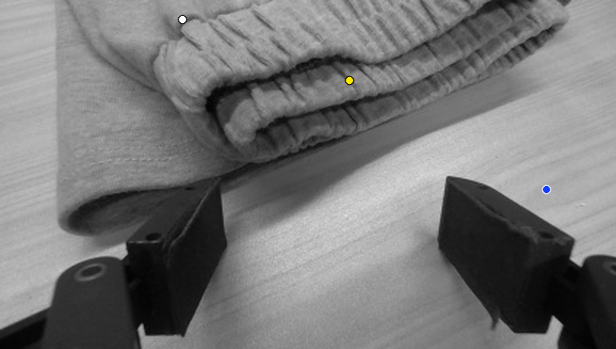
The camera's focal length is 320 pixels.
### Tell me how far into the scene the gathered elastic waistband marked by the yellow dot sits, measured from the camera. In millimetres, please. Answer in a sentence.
Along the camera's viewing axis, the gathered elastic waistband marked by the yellow dot is 97 millimeters out.

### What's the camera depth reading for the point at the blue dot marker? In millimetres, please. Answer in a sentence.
The range from the camera to the point at the blue dot marker is 117 millimeters.

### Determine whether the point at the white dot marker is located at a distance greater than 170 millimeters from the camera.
No

